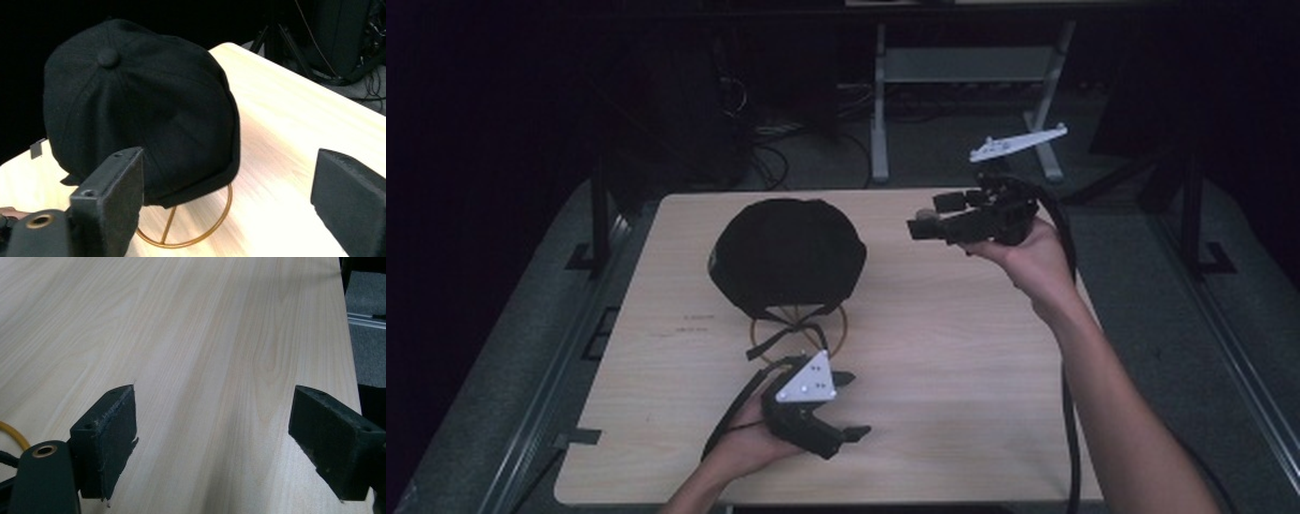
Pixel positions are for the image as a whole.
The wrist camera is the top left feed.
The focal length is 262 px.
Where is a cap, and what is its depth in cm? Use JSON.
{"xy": [140, 102], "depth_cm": 19.1}
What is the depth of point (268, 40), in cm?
144.0
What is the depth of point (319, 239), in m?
0.309
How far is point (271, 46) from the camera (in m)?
1.449
